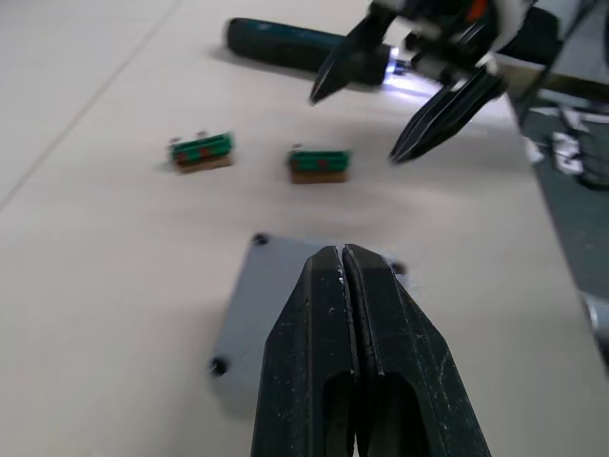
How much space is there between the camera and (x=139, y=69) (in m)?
0.349

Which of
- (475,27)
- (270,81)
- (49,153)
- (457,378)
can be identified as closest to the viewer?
(457,378)

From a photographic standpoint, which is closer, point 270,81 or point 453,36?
point 453,36

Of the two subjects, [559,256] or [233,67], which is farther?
[233,67]

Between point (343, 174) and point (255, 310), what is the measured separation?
15.3 cm

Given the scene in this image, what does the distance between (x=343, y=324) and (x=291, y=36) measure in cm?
34.5

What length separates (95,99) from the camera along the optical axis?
1.028 feet

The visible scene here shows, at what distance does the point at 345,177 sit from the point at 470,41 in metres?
0.117

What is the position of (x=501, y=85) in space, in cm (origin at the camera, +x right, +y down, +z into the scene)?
(11.6, -8.4, 21.9)

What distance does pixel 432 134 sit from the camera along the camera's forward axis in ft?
0.669

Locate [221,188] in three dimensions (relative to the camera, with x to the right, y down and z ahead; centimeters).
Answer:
(-5.9, -2.7, 26.3)

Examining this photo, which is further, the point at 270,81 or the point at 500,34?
the point at 270,81

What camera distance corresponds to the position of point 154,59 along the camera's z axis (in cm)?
36.3

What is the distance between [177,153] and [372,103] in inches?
7.41

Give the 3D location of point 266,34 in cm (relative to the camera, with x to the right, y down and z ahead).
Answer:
(-3.5, -17.9, 34.8)

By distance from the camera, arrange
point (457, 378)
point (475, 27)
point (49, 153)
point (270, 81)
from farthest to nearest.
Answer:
point (270, 81) > point (49, 153) > point (475, 27) > point (457, 378)

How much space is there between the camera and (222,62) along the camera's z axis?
0.370 m

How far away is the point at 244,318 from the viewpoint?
0.147 metres

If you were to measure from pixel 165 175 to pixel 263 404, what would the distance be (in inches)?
9.35

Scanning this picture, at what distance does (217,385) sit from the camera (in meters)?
0.131

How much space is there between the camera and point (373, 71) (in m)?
0.351

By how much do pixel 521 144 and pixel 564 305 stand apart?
0.170 metres

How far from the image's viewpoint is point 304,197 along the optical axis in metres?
0.265
